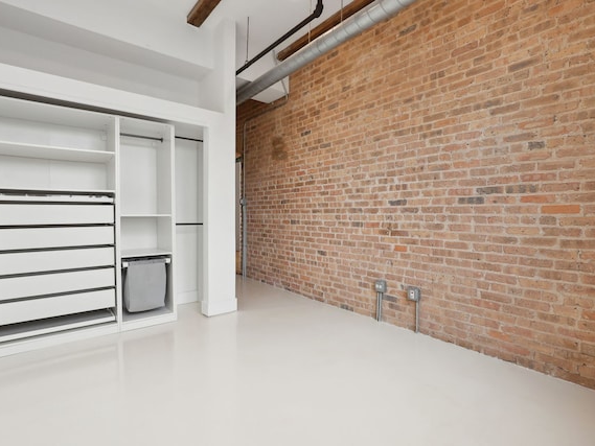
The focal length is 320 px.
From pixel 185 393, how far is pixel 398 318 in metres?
2.26

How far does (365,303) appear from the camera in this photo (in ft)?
12.6

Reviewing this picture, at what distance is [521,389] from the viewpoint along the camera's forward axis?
2.25 metres

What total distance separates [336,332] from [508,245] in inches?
70.0

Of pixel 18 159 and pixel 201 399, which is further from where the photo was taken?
pixel 18 159

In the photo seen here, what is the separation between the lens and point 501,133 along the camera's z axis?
2.61m

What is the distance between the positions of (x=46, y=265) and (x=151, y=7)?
9.73 feet

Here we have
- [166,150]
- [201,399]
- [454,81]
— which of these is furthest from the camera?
[166,150]

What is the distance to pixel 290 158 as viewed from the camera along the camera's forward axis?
494 cm

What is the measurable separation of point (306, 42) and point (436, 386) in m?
4.23

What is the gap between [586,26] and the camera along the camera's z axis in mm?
2207

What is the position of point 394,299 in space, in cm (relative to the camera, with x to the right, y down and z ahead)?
(106, 83, 350)

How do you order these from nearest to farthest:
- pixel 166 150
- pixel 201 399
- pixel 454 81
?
pixel 201 399 → pixel 454 81 → pixel 166 150

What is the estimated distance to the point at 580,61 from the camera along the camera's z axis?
223 cm

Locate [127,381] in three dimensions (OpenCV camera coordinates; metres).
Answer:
(-1.25, 1.16, 2.32)

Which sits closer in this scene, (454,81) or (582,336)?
(582,336)

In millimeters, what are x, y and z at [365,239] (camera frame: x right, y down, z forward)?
(807, 199, 3804)

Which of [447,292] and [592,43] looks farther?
[447,292]

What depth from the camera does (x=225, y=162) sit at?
392 cm

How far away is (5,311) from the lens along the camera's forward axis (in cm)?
272

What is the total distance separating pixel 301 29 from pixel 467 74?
230cm

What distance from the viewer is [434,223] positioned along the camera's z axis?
3096 mm

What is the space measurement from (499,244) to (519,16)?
180cm
